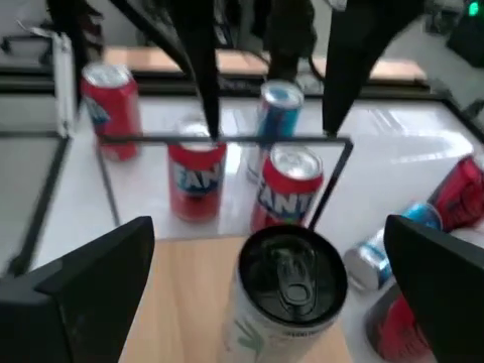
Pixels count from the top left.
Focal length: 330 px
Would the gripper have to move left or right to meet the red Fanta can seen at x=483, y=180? Right
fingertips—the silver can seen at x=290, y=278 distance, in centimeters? 6.3 cm
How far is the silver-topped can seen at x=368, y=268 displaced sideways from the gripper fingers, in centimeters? 12.9 cm right
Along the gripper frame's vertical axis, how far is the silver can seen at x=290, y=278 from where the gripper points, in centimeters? 4.7 cm down
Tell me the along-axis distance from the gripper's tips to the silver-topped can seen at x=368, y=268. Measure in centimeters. 20.2 cm
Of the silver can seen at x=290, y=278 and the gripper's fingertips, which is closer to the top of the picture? The gripper's fingertips
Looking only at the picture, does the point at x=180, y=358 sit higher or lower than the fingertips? Lower
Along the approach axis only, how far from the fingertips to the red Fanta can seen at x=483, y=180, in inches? 9.4 in
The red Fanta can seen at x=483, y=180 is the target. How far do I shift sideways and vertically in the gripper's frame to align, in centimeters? 25.6 cm right, 7.0 cm down
